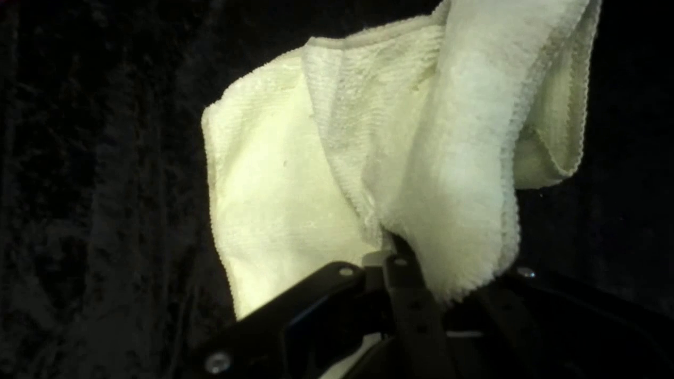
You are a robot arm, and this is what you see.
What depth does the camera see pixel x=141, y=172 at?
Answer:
About 0.248 m.
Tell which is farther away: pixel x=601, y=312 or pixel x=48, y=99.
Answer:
Pixel x=48, y=99 is the more distant one.
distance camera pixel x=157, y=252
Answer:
Roughly 0.247 m.
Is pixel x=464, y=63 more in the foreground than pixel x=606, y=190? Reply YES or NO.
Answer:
YES
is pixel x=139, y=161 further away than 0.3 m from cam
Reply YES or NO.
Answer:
NO
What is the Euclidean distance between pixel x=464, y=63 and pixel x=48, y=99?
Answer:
~0.267 m
